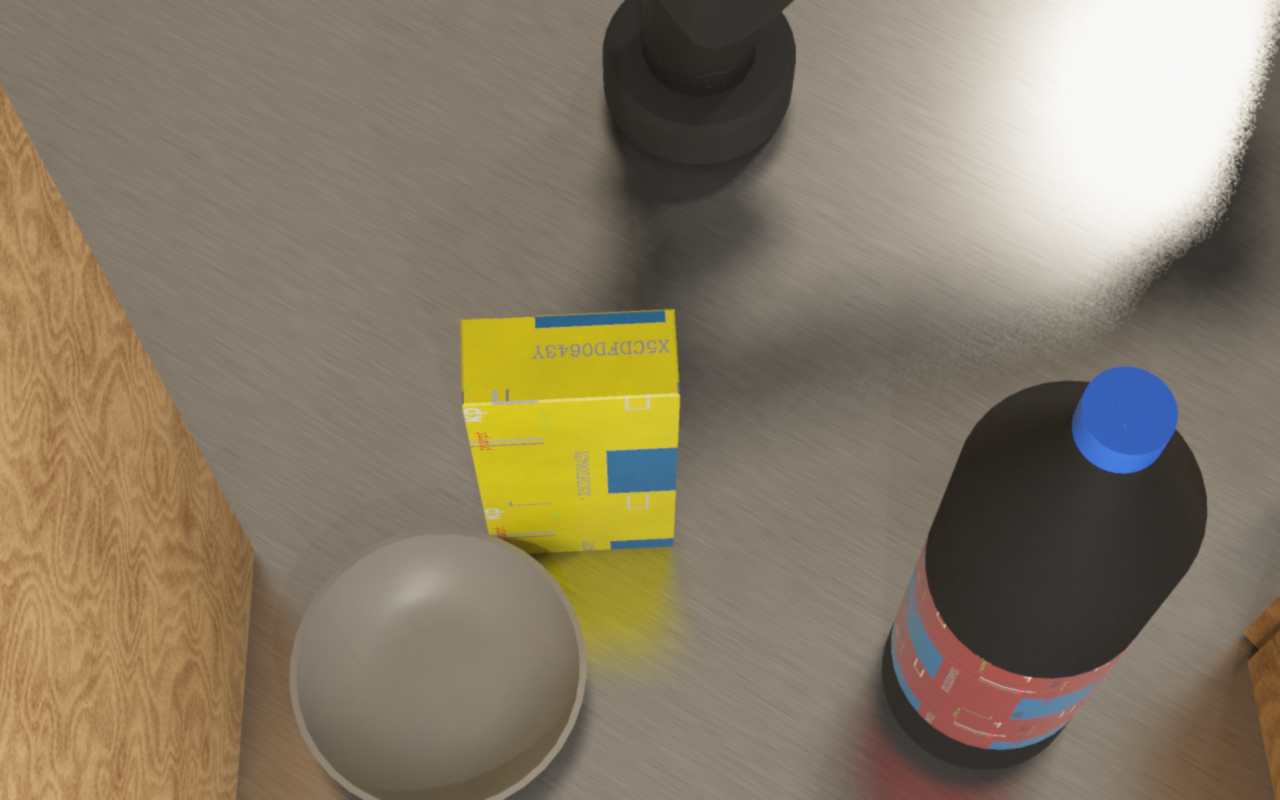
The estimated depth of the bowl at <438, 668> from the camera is 92.5 centimetres.
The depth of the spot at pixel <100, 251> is 101.1 centimetres.
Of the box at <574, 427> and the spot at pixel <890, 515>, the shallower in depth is the box at <574, 427>.
